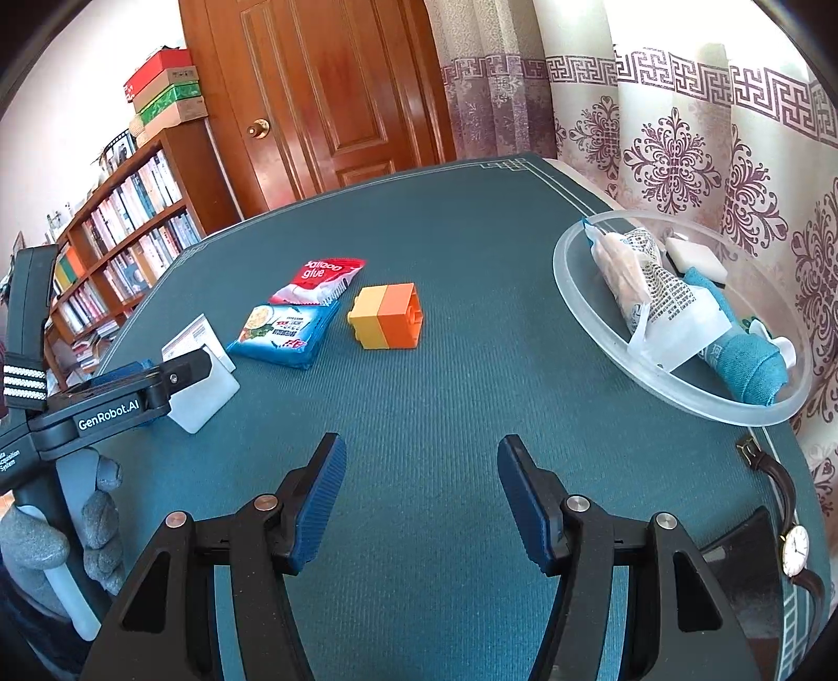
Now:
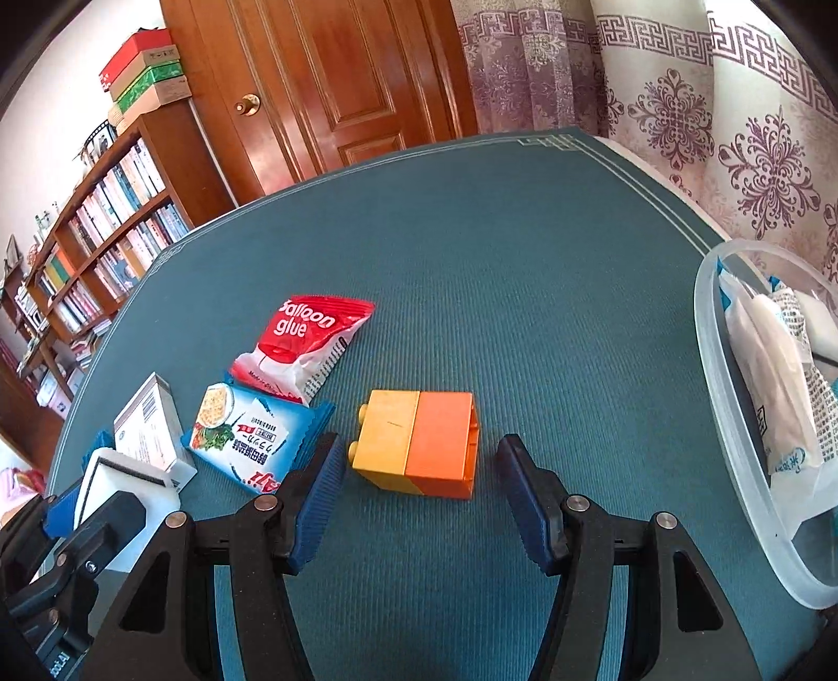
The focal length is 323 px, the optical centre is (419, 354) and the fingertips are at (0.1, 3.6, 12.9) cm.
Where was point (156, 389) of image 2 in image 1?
[206, 322]
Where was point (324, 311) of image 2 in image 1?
[335, 263]
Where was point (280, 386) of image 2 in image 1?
[306, 300]
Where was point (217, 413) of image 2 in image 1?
[260, 320]
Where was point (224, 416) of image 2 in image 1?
[266, 320]
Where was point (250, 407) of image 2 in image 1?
[285, 312]
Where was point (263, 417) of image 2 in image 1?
[294, 315]
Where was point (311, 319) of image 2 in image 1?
[326, 267]
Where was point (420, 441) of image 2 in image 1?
[386, 302]
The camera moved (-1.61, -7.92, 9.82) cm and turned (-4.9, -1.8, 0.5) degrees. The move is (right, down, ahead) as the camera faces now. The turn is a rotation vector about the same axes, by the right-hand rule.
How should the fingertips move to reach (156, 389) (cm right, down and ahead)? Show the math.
Match in image 1: (206, 322)
Lens distortion: too large to triangulate
Estimated depth ≈ 17.4 cm
Right of the camera ≈ -19.0 cm
Down from the camera ≈ 2.6 cm
Offset = (right, down, depth) - fingertips = (-19.0, 2.6, 17.4) - (0.1, 3.6, 12.9) = (-19.1, -1.0, 4.5) cm
Is that point where the fingertips would close? no
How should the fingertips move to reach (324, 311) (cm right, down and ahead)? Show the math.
Match in image 1: (335, 263)
Lens distortion: too large to triangulate
Estimated depth ≈ 16.9 cm
Right of the camera ≈ -5.2 cm
Down from the camera ≈ -2.3 cm
Offset = (right, down, depth) - fingertips = (-5.2, -2.3, 16.9) - (0.1, 3.6, 12.9) = (-5.3, -5.9, 4.0) cm
Is that point where the fingertips would close? no
